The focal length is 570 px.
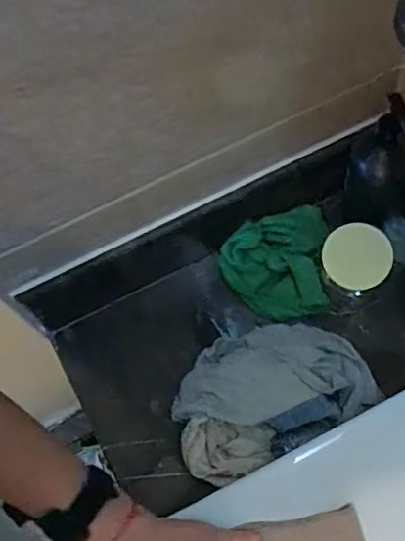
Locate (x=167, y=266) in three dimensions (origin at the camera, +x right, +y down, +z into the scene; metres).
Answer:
(-0.044, 0.002, 0.784)

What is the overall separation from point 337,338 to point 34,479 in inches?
16.94

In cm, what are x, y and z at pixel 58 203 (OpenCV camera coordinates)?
(-14.2, -5.8, 61.9)

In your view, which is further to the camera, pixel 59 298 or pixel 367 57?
pixel 59 298

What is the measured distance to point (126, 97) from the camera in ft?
1.819

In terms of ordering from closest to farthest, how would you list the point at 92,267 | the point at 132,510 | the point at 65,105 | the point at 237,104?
the point at 132,510, the point at 65,105, the point at 237,104, the point at 92,267

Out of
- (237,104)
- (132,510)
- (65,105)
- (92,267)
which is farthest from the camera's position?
(92,267)

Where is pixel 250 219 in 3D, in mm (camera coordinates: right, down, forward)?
(67, -60, 781)

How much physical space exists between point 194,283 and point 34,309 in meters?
0.206

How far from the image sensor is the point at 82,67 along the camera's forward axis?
51.1 cm

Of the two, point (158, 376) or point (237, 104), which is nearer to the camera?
point (237, 104)

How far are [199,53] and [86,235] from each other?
0.758 feet

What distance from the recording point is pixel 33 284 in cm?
69.7

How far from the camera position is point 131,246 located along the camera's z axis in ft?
2.399

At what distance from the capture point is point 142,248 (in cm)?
74.2

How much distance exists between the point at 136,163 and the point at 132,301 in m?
0.226

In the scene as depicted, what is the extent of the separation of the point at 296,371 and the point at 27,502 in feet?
1.129

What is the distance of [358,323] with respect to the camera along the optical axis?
2.445 feet

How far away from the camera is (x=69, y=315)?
0.770 metres

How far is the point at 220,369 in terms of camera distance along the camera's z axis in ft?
2.157

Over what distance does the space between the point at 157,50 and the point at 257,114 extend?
6.53 inches

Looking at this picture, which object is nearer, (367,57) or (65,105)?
(65,105)

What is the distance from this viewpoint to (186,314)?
0.785m
